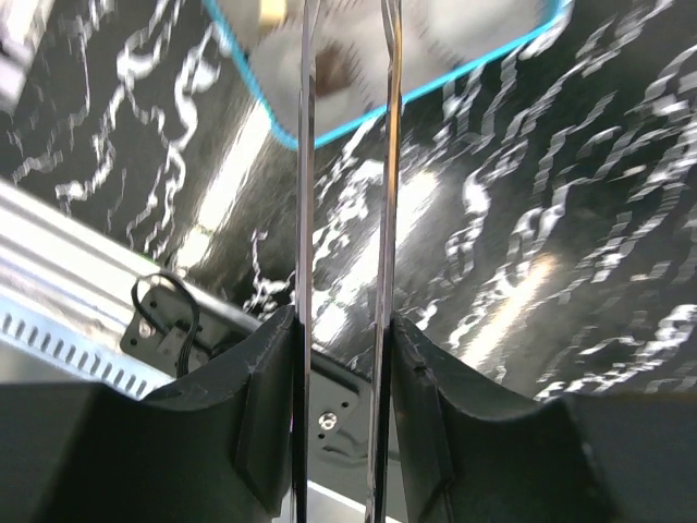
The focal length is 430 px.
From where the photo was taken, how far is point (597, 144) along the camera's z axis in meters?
0.313

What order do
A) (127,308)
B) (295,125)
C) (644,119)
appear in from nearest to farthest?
(295,125), (644,119), (127,308)

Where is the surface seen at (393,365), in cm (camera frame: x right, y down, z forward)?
(1.3, 3.0, 12.6)

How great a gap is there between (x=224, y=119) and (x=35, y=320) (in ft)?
0.762

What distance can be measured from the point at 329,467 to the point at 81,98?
14.50 inches

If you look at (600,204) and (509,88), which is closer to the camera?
(509,88)

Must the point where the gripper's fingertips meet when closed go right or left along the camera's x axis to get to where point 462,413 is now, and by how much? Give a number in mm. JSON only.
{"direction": "right", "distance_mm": 17}

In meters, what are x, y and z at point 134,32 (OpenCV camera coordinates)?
(-0.145, -0.157, 0.282)

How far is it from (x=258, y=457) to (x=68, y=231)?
0.321 meters

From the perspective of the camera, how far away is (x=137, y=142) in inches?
12.01

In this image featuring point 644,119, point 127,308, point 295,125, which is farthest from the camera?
point 127,308

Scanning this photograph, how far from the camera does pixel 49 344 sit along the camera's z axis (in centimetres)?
35.5

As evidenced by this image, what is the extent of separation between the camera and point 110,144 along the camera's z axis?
0.305 m

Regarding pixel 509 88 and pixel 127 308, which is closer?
pixel 509 88

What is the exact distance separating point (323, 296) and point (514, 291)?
0.157 metres

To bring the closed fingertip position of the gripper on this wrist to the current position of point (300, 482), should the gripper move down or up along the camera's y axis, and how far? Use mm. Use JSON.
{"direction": "down", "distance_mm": 46}

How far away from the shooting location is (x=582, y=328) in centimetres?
36.3

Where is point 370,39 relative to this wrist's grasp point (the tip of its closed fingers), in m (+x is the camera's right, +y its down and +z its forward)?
(0.015, -0.161, 0.115)

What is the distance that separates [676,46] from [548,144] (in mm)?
104

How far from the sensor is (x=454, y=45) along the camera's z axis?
0.883ft

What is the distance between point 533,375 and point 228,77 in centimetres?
34.7

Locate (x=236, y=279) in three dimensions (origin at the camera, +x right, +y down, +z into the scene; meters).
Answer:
(-0.091, 0.011, 0.342)

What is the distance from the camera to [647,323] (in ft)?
1.190

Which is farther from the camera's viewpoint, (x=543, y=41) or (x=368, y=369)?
(x=368, y=369)

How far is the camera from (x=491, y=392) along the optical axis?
0.077 m

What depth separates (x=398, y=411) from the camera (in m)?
0.120

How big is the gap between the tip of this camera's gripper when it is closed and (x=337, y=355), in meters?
0.225
